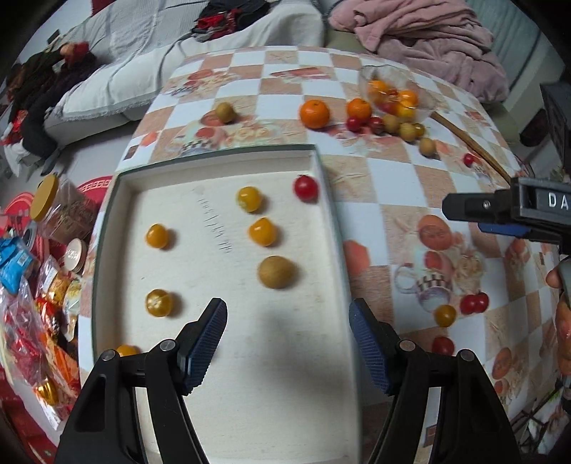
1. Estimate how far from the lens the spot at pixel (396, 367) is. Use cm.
Depth: 6.5 centimetres.
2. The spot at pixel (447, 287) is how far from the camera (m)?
I'd estimate 0.180 metres.
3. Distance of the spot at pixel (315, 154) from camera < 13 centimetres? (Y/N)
N
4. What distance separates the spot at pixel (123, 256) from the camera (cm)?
I'd say 17.7 centimetres.
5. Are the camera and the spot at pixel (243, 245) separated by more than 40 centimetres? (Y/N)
N
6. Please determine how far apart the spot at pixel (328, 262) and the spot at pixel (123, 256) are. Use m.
Best guess: 0.200 metres.
